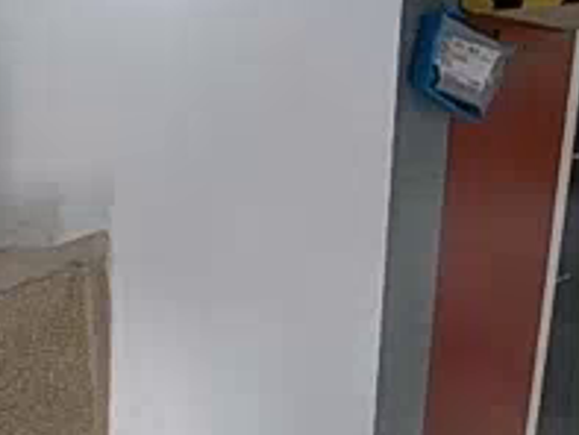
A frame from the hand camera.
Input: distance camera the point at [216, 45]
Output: Its depth is about 0.30 meters.
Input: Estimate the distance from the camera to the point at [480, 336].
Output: 2.39 meters, roughly.
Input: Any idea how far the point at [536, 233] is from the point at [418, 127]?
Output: Somewhere around 1.00 meters.
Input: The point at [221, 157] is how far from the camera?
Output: Roughly 0.31 meters from the viewpoint.
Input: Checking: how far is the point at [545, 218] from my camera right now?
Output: 2.64 meters, roughly.
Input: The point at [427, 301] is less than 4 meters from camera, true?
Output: yes
